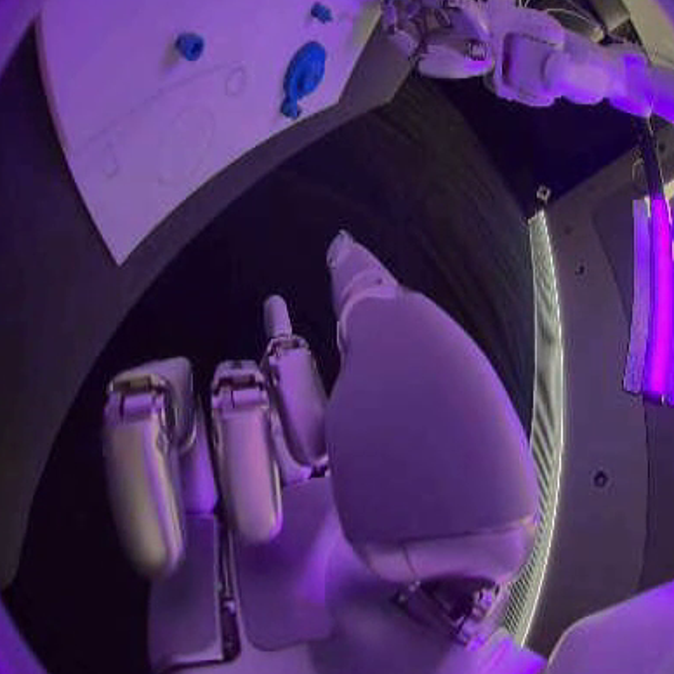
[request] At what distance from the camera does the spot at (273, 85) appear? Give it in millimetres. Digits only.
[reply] 188
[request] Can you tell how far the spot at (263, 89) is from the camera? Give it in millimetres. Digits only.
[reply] 180
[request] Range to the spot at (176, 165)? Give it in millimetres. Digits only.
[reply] 157
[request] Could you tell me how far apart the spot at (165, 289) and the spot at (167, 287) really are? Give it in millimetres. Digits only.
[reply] 3
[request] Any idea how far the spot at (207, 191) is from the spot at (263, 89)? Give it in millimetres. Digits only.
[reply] 114
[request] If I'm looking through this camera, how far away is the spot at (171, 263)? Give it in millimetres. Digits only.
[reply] 247
